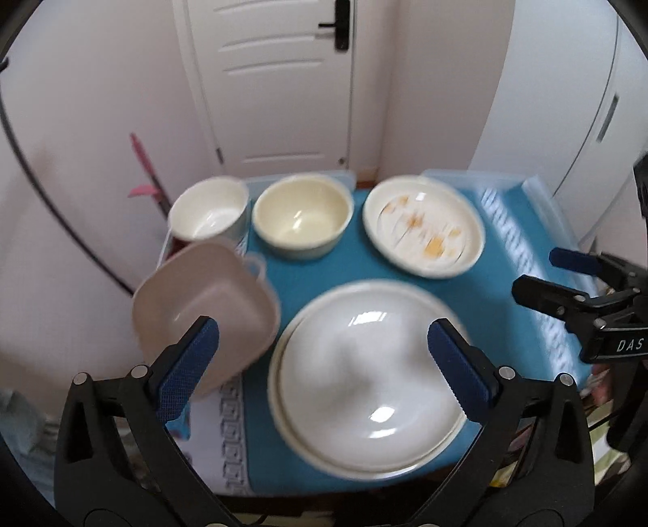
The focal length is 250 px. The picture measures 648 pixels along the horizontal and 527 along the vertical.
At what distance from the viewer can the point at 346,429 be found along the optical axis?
19.8cm

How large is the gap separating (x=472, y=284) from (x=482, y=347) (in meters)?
0.098

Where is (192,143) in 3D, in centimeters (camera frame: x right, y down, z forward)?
(-62.1, -53.4, 96.7)

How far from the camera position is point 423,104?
72.1 centimetres

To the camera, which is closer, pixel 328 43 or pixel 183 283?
pixel 183 283

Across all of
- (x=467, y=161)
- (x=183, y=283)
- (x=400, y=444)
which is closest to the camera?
(x=400, y=444)

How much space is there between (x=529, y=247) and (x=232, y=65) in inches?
47.54

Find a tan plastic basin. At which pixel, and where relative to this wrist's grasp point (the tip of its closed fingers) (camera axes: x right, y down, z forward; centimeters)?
(202,308), offset (-15.3, 3.0, 15.3)

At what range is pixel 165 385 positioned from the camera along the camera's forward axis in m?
0.060

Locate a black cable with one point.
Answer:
[64,225]

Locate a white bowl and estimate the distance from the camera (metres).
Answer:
(209, 213), 0.357 metres

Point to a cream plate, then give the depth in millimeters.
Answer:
(280, 388), 210 millimeters

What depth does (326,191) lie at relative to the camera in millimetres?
334

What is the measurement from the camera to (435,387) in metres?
0.213

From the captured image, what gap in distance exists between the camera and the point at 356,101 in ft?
3.239

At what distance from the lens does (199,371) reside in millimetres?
85

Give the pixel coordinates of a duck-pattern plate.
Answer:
(423, 226)

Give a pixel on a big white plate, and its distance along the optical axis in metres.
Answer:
(365,373), 0.241 metres

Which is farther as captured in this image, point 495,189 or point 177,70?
point 177,70

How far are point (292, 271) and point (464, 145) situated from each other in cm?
55.8

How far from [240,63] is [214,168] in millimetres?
597

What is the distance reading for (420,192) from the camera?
38.2 cm

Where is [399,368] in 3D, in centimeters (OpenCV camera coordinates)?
(8.0, 11.8, 23.9)
